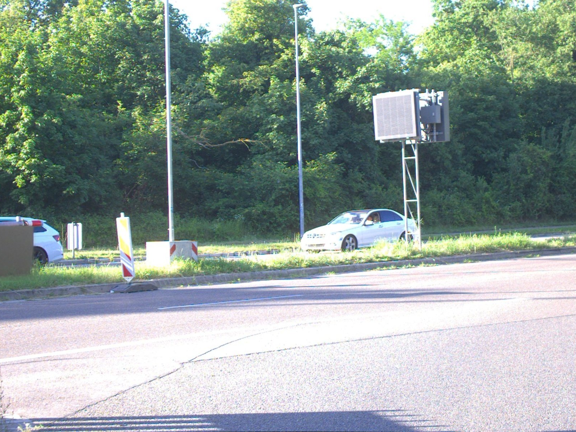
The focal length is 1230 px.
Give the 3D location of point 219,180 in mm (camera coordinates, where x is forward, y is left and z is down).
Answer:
(56712, 3134, -1625)

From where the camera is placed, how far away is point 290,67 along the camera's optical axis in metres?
61.0

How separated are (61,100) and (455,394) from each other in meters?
41.1

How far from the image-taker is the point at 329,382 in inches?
402

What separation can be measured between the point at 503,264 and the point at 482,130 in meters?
40.7

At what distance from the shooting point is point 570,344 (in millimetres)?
12628

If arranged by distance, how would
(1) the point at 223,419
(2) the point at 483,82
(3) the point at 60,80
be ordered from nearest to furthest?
(1) the point at 223,419 < (3) the point at 60,80 < (2) the point at 483,82

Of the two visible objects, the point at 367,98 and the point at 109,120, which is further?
the point at 367,98

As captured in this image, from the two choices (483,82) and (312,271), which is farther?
(483,82)

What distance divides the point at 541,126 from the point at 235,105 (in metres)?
19.3

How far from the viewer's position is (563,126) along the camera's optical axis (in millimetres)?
71257

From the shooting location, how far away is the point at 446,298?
61.5 ft

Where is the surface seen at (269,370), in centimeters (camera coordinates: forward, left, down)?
(1089, 16, 136)

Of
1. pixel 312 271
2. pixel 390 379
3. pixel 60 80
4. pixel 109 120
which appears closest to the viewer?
pixel 390 379

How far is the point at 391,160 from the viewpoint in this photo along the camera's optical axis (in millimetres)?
63623

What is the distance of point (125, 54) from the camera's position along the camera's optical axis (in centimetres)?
6018

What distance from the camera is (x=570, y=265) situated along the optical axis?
87.0 feet

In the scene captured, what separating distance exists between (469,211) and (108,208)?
18685 mm

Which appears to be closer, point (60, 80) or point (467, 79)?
point (60, 80)

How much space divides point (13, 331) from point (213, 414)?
684 cm

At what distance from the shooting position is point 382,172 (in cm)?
6063

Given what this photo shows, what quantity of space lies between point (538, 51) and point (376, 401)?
67.1m

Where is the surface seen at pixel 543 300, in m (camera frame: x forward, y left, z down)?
(18.14, -3.76, 1.23)
